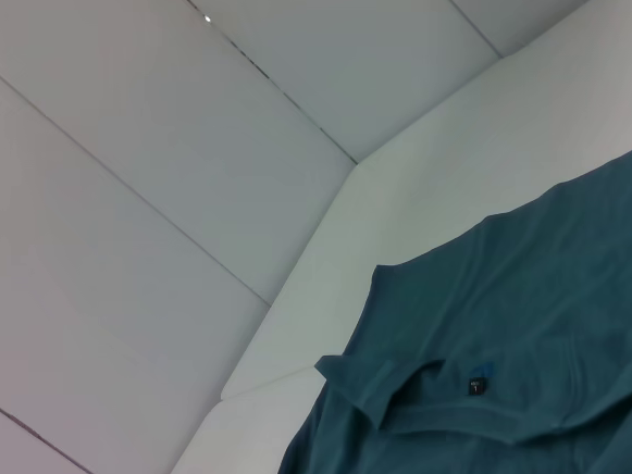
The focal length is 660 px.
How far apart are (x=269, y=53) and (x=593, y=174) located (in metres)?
0.84

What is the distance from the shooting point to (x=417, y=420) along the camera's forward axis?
52.5cm

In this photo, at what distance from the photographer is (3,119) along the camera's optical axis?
1.02 m

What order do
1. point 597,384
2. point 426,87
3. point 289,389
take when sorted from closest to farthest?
1. point 597,384
2. point 289,389
3. point 426,87

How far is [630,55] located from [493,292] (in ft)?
1.09

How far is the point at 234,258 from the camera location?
1.19 meters

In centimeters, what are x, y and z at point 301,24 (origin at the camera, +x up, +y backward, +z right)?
(39.4, -122.7, -2.6)

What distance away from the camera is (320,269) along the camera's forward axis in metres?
1.09

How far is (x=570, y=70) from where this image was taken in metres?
0.83

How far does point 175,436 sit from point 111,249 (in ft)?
1.02

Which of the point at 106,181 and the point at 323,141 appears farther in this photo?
the point at 323,141

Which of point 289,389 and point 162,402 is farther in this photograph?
point 162,402

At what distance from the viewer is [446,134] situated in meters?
1.06

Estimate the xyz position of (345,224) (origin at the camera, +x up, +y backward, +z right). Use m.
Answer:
(0.022, -1.166, 0.052)

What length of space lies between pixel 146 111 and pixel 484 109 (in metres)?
0.58

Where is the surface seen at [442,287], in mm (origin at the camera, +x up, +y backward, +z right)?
(-52, -676, 129)

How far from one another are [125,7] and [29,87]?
0.806 ft

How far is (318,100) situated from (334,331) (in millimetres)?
632

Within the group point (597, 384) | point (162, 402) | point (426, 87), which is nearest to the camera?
point (597, 384)

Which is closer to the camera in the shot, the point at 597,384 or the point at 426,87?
the point at 597,384

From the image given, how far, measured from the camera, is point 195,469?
0.90m

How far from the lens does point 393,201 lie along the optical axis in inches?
40.61

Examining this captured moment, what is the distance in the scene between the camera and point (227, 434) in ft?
2.93
